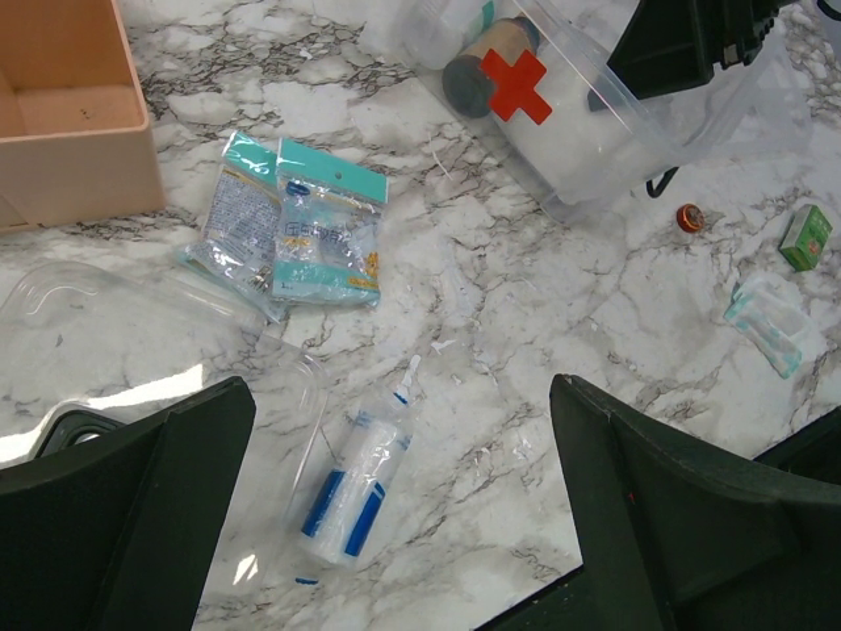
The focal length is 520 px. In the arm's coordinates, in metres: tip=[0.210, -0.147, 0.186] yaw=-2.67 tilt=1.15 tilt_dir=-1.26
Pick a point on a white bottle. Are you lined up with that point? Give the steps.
White bottle: at (346, 506)
Spot straight below the gripper: (310, 421)
Gap right in the image ≈ 0.017 m
Gap up in the image ≈ -0.047 m
Image right, in the arm's axes = (cos(yaw), sin(yaw)) = (cos(-2.67), sin(-2.67)) = (-0.891, -0.454)
Image up, in the arm's axes = (-sin(yaw), cos(yaw)) = (0.454, -0.891)
Move = gap right × image right + gap up × image up = 0.017 × (-0.891, -0.454) + (-0.047) × (0.454, -0.891) = (-0.036, 0.034) m
New position = tip + move = (0.210, -0.147) + (-0.036, 0.034) = (0.174, -0.113) m
Distance to move = √((-0.036)² + 0.034²) = 0.050 m
Lined up (within 0.02 m)? 0.050 ≥ 0.02, so no
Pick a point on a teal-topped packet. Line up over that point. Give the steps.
Teal-topped packet: at (334, 197)
Spot straight below the gripper: (310, 421)
Gap right in the image ≈ 0.004 m
Gap up in the image ≈ 0.136 m
Image right, in the arm's axes = (cos(yaw), sin(yaw)) = (cos(-2.67), sin(-2.67)) = (-0.891, -0.454)
Image up, in the arm's axes = (-sin(yaw), cos(yaw)) = (0.454, -0.891)
Move = gap right × image right + gap up × image up = 0.004 × (-0.891, -0.454) + 0.136 × (0.454, -0.891) = (0.058, -0.123) m
New position = tip + move = (0.210, -0.147) + (0.058, -0.123) = (0.268, -0.270) m
Distance to move = √(0.058² + (-0.123)²) = 0.136 m
Lined up to begin with (within 0.02 m)? 0.136 ≥ 0.02, so no
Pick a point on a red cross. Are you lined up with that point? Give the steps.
Red cross: at (518, 79)
Spot straight below the gripper: (310, 421)
Gap right in the image ≈ 0.109 m
Gap up in the image ≈ 0.211 m
Image right, in the arm's axes = (cos(yaw), sin(yaw)) = (cos(-2.67), sin(-2.67)) = (-0.891, -0.454)
Image up, in the arm's axes = (-sin(yaw), cos(yaw)) = (0.454, -0.891)
Move = gap right × image right + gap up × image up = 0.109 × (-0.891, -0.454) + 0.211 × (0.454, -0.891) = (-0.001, -0.237) m
New position = tip + move = (0.210, -0.147) + (-0.001, -0.237) = (0.209, -0.384) m
Distance to move = √((-0.001)² + (-0.237)²) = 0.237 m
Lined up (within 0.02 m)? 0.237 ≥ 0.02, so no
